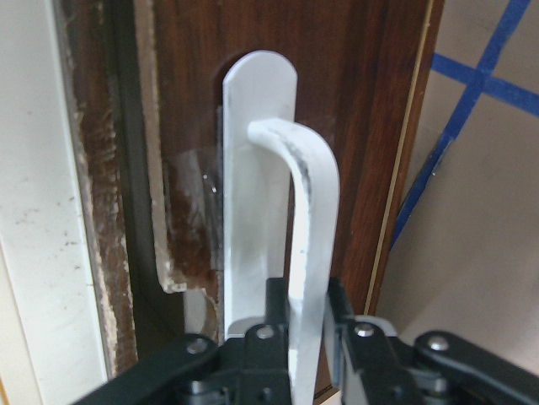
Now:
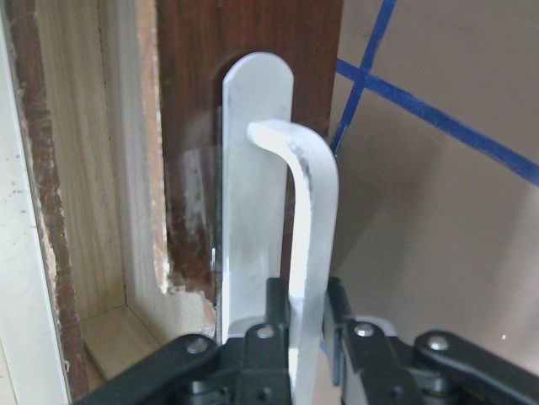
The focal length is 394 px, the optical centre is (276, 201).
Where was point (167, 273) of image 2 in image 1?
moved
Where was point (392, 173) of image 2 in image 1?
[516, 199]
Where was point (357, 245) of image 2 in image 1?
[458, 282]
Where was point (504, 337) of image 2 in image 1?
out of view
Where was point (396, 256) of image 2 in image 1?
[515, 300]
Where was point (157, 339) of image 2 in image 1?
hidden
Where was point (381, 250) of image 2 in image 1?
[494, 290]
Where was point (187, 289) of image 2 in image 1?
moved
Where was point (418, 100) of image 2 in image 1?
out of view
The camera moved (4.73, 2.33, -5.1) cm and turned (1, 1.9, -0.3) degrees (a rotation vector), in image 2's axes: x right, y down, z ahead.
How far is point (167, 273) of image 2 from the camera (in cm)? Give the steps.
Match in image 1: it moved, so can't triangulate
Depth ≈ 14.1 cm
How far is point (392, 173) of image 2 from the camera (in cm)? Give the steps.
Match in image 1: (516, 199)
Lens distortion: small
With the camera's turn undone = (516, 199) rotated by (-1, -1.9, 0.3) degrees = (498, 207)
Shift in x = 498 - 392 = 106 px
Pixels from centre = 498 - 276 = 222 px
Depth = (focal length × move right - pixels from centre × move ahead) / shift = (394 × 4.73 - 222 × (-5.1)) / 106 = (1863.62 - (-1132.2)) / 106 = 2995.82 / 106 = 28.3 cm
